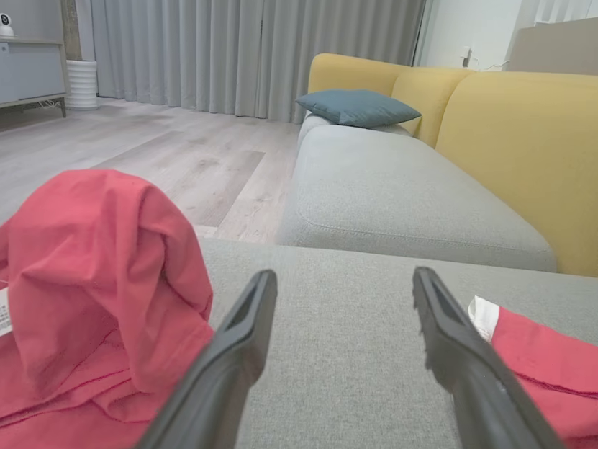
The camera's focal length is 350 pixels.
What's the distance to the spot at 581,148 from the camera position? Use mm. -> 674
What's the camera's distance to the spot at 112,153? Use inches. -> 79.4
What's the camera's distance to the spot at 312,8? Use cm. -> 327.3
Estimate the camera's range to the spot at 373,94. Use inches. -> 73.6
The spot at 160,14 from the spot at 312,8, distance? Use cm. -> 136.2
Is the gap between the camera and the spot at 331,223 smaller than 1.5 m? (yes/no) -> Yes
